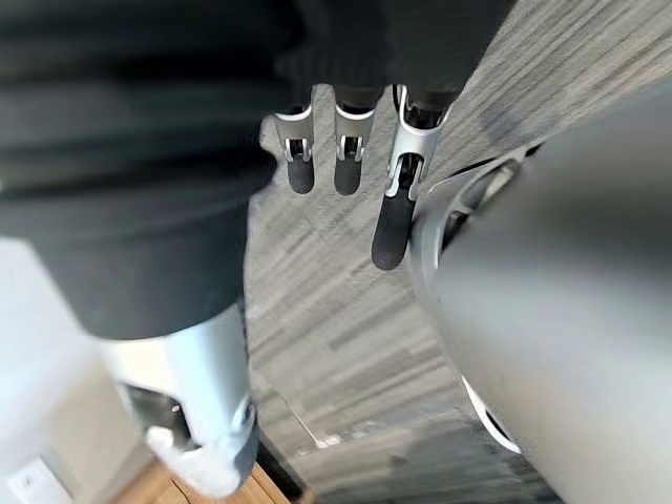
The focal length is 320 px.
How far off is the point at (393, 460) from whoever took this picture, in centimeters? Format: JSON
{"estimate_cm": 78.9}
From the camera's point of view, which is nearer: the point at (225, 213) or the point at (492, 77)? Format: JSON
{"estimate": "point at (225, 213)"}
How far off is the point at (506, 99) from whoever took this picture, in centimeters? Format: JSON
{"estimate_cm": 45.2}
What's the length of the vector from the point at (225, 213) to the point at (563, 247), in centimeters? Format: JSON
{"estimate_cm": 6.9}
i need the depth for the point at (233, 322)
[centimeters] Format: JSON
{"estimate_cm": 8.8}
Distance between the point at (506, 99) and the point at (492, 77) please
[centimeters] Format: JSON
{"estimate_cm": 3.7}
